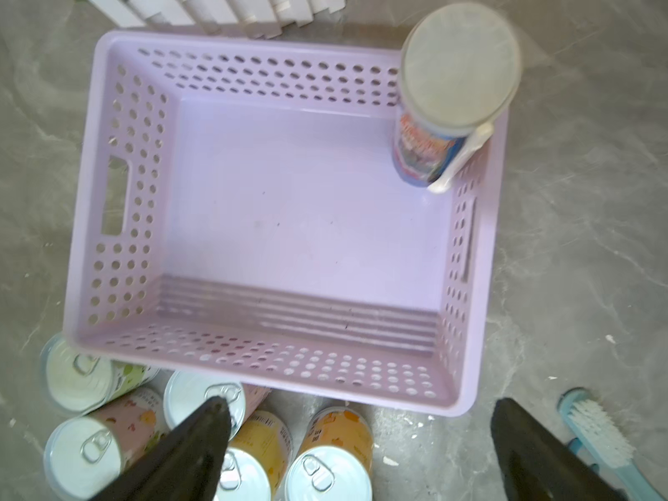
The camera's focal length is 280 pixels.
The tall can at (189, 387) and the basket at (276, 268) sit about 5.0 inches from each other.
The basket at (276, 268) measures 13.5 inches across.
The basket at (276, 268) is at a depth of 12.1 inches.
